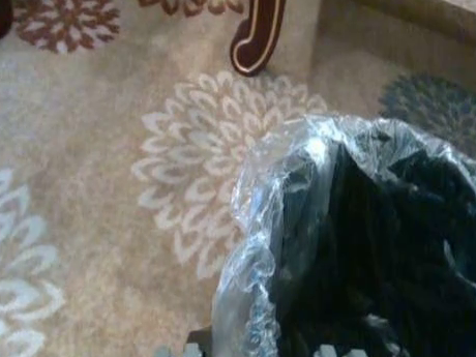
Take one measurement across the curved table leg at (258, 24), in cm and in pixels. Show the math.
Real size ≈ 7.2 cm
Opposite edges: (245, 20), (279, 31)
Size in the image = sqrt((279 - 245)^2 + (31 - 20)^2) = 36 px
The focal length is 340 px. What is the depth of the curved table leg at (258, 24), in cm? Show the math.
Depth = focal length * real size / size in the image = 340 * 7.2 / 36 = 68.0 cm
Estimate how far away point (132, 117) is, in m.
0.617
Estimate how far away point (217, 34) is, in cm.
79.3
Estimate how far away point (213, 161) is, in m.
0.596
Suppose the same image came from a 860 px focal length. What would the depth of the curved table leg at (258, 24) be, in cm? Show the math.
Depth = focal length * real size / size in the image = 860 * 7.2 / 36 = 172.0 cm
